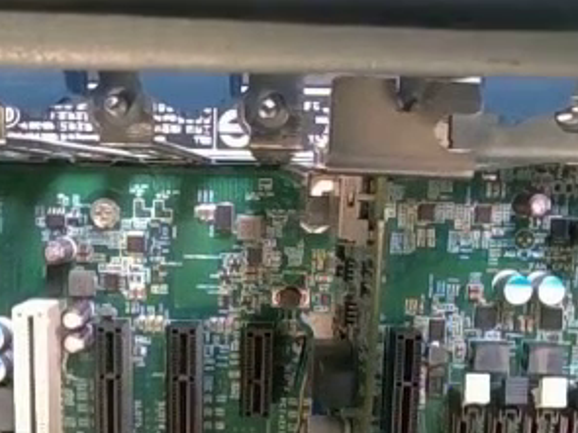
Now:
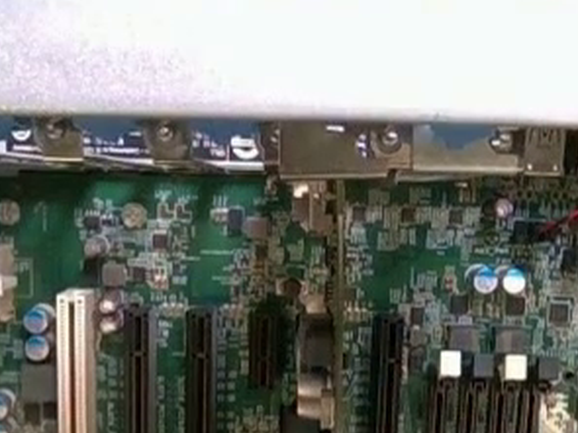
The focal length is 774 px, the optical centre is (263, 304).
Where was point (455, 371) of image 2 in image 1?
[483, 397]
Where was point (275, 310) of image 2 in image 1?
[270, 324]
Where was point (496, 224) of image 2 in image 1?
[530, 223]
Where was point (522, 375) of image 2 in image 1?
[561, 401]
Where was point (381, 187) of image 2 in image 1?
[394, 179]
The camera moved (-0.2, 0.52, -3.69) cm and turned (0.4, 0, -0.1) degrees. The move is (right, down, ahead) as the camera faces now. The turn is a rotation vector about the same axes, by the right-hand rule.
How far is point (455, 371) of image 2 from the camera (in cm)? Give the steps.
Match in image 1: (483, 397)
Lens distortion: small
Corrected for the turn = (483, 397) rotated by (-0.4, 0, 0.1) degrees = (483, 403)
Shift in y = 403 - 371 = 32 px
Pixels from centre = 403 - 304 = 99 px
Depth = (focal length · move down - pixels from centre · move ahead) / shift = (774 · 0.52 - 99 · (-3.69)) / 32 = (402.48 - (-365.31)) / 32 = 767.79 / 32 = 24.0 cm
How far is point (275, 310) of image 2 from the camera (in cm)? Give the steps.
Match in image 1: (270, 324)
Lens distortion: small
Corrected for the turn = (270, 324) rotated by (-0.4, 0, 0.1) degrees = (270, 329)
Shift in y = 329 - 310 = 19 px
Pixels from centre = 329 - 304 = 25 px
Depth = (focal length · move down - pixels from centre · move ahead) / shift = (774 · 0.52 - 25 · (-3.69)) / 19 = (402.48 - (-92.25)) / 19 = 494.73 / 19 = 26.0 cm
